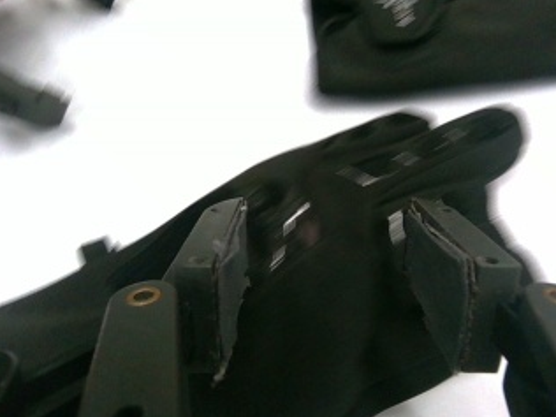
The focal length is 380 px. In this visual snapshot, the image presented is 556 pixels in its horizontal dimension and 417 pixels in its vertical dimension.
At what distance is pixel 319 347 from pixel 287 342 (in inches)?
0.40

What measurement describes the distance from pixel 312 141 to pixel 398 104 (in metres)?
0.046

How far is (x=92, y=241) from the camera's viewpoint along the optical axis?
16.5cm

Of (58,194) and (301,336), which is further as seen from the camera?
(58,194)

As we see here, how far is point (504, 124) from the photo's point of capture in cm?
16.1

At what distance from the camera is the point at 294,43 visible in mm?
208

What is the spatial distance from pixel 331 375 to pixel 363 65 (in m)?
0.137

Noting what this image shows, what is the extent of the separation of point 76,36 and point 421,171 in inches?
8.37

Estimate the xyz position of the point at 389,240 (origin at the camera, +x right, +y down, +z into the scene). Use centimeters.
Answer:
(4.1, 1.2, 13.8)

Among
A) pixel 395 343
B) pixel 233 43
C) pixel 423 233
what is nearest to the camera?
pixel 423 233

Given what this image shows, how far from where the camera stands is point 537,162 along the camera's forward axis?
0.517ft

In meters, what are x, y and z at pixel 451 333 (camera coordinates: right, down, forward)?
(0.035, 0.025, 0.075)

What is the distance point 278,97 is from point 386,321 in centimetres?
12.1

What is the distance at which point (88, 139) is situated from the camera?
192 millimetres

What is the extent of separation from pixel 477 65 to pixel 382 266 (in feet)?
0.352

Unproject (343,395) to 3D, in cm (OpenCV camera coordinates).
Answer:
(1.9, 5.3, 10.8)

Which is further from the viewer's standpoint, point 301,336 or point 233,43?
point 233,43

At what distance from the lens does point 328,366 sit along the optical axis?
0.368 feet

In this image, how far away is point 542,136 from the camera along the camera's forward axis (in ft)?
0.537

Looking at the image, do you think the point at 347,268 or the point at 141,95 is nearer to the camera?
the point at 347,268

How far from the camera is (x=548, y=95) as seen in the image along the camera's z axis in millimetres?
174

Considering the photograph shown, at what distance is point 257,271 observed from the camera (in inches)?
5.40

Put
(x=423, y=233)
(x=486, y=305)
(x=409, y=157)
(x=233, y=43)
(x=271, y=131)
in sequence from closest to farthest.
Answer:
(x=486, y=305)
(x=423, y=233)
(x=409, y=157)
(x=271, y=131)
(x=233, y=43)
